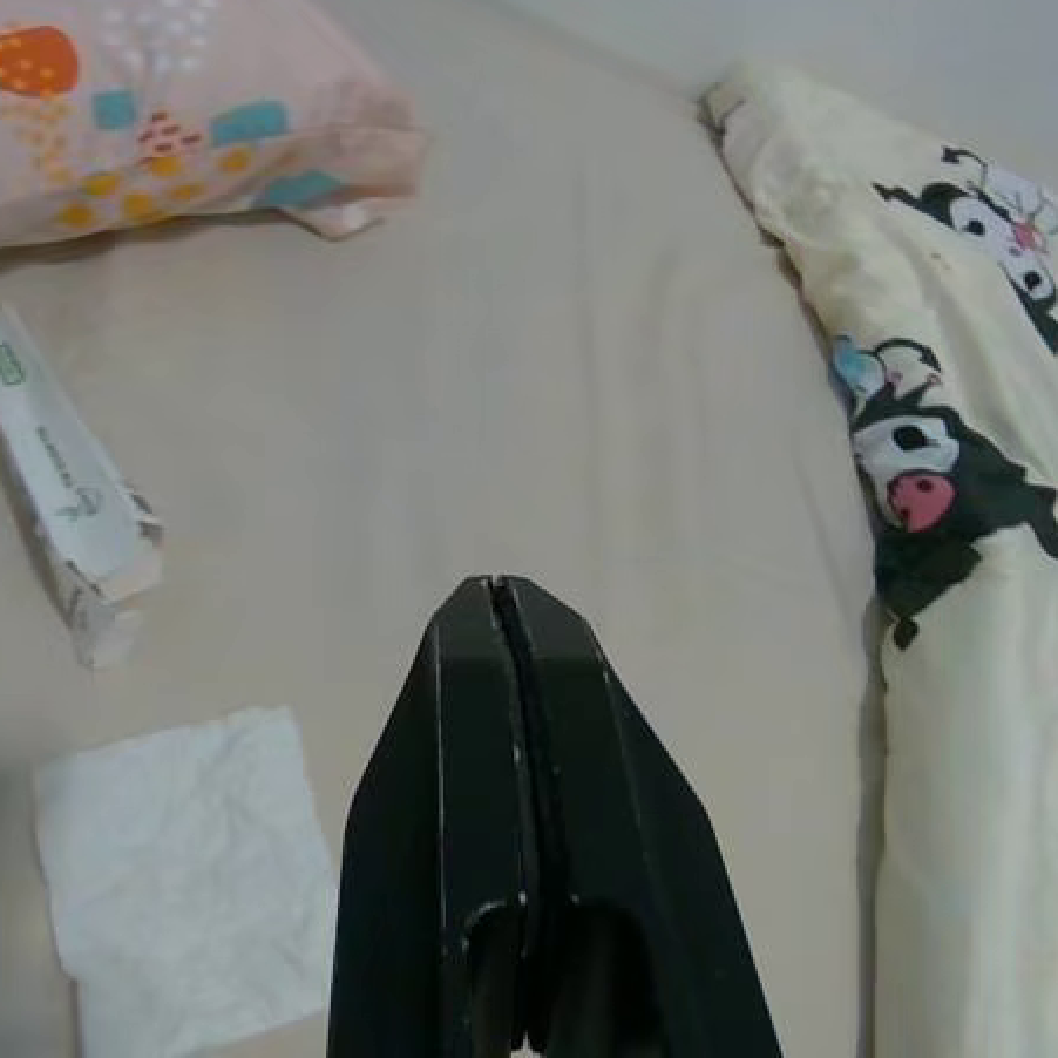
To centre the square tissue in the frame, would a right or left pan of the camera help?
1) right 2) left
2) left
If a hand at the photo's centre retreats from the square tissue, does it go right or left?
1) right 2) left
1) right
